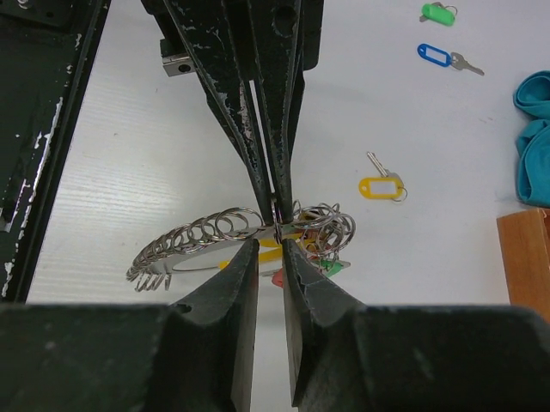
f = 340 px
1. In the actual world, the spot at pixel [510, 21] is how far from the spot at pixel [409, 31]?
About 19 centimeters
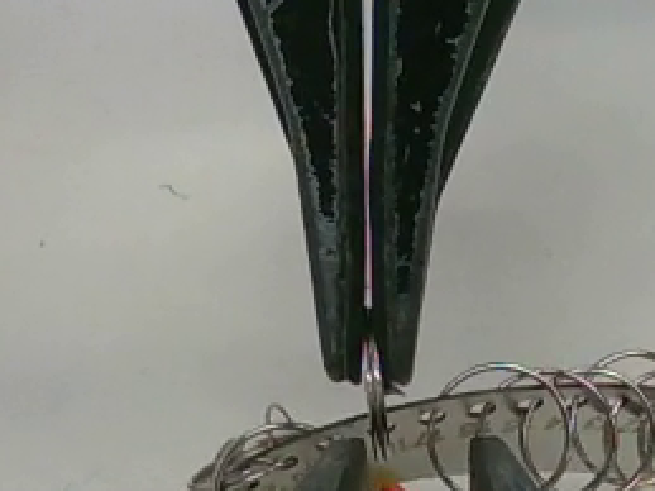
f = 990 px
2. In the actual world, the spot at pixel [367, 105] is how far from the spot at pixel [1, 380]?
About 29 centimeters
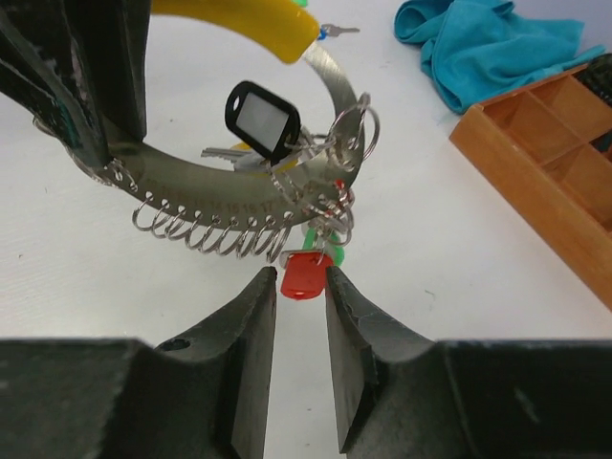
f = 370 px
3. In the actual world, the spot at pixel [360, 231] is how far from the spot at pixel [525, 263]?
About 16 centimeters
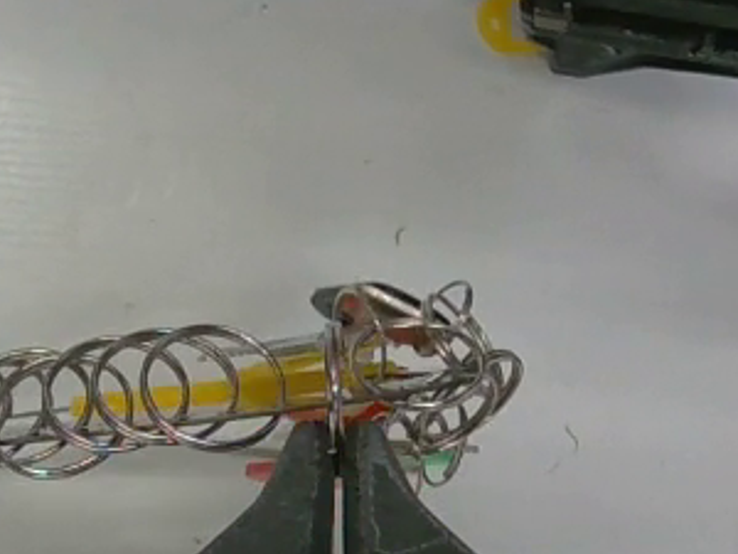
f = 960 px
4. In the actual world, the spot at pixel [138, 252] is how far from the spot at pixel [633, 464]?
About 19 centimeters
